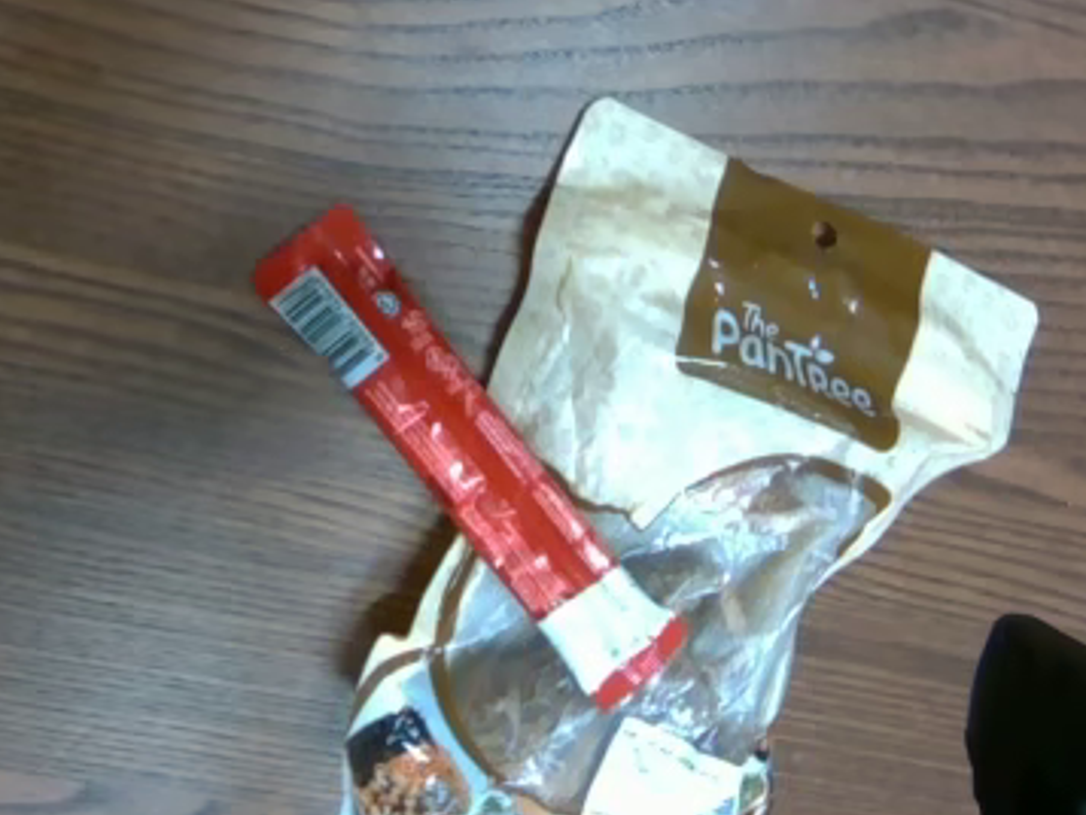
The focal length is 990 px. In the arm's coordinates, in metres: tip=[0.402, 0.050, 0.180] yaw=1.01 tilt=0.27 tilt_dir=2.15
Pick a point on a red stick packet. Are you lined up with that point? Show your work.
Red stick packet: at (327, 278)
Where the gripper would land: (351, 308)
Gap right in the picture ≈ -0.006 m
Gap up in the picture ≈ 0.008 m
Picture right, in the arm's axes = (cos(yaw), sin(yaw)) = (cos(1.01), sin(1.01)) = (0.532, 0.847)
Picture up, in the arm's axes = (-sin(yaw), cos(yaw)) = (-0.847, 0.532)
Move = gap right · picture right + gap up · picture up = -0.006 · (0.532, 0.847) + 0.008 · (-0.847, 0.532) = (-0.010, -0.001) m
Target = tip + move = (0.402, 0.050) + (-0.010, -0.001) = (0.392, 0.049) m
Length of the move = √((-0.010)² + (-0.001)²) = 0.010 m
Lined up (within 0.02 m)? 0.010 < 0.02, so yes
